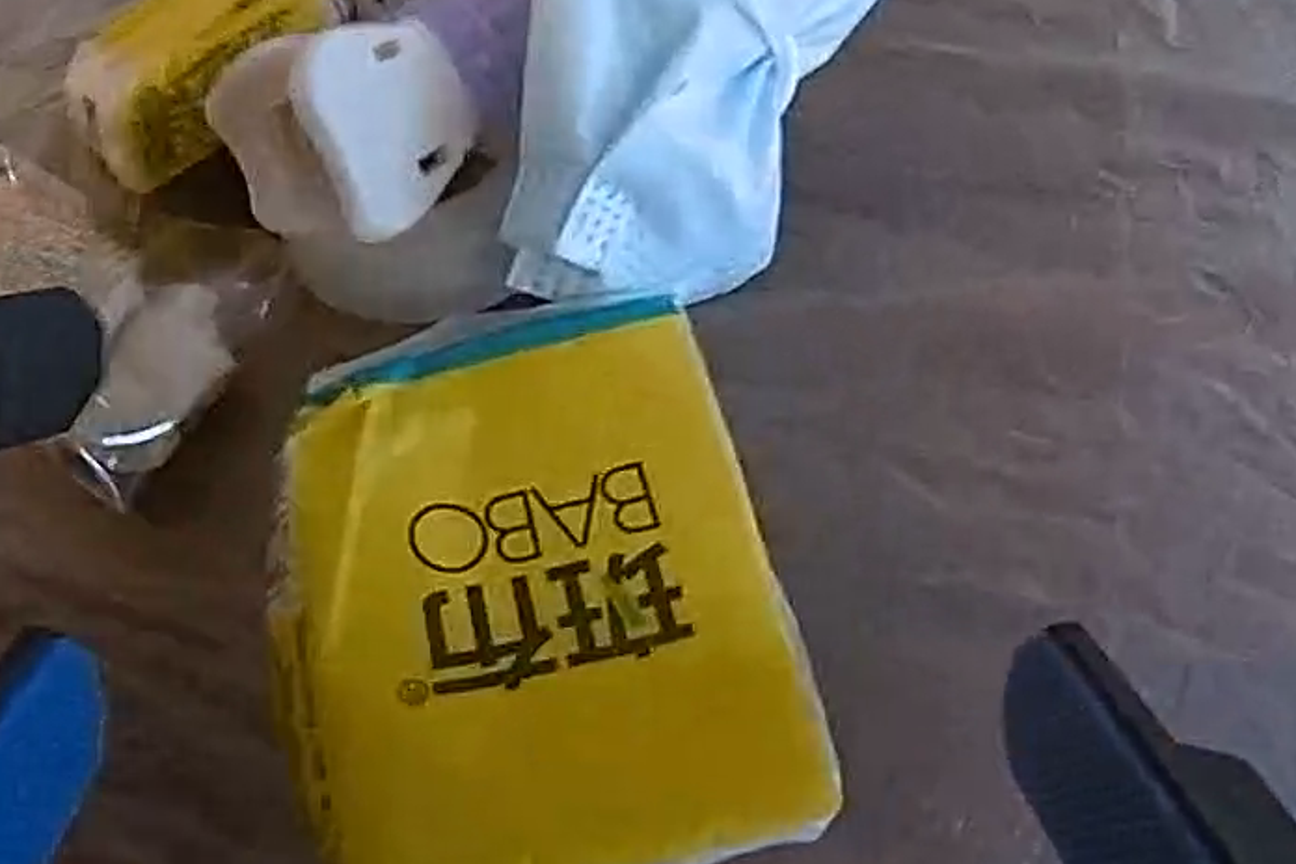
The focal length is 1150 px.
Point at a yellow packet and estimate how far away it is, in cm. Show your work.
Pixel: (539, 648)
Endpoints: (277, 681), (763, 545)
Apparent span = sqrt((763 - 277)^2 + (681 - 545)^2) = 505 px
Real span: about 6.1 cm
Depth = focal length * real span / apparent span = 1150 * 6.1 / 505 = 13.9 cm
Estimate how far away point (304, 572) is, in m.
0.138
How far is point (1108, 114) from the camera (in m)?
0.204
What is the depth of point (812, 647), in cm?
14.5
